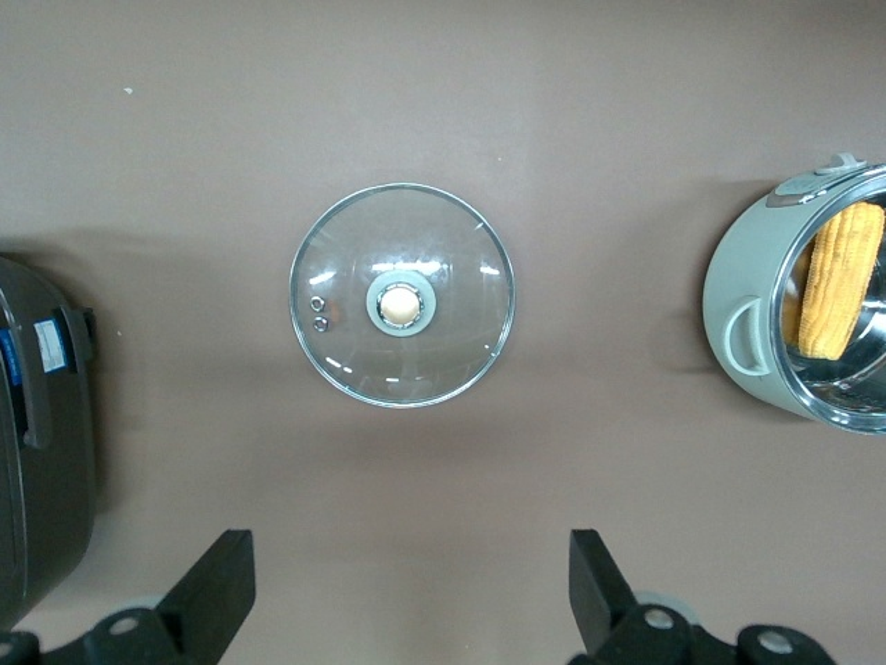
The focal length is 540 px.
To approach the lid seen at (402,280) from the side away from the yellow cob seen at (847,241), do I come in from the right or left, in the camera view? left
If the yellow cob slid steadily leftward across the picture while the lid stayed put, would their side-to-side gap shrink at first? yes
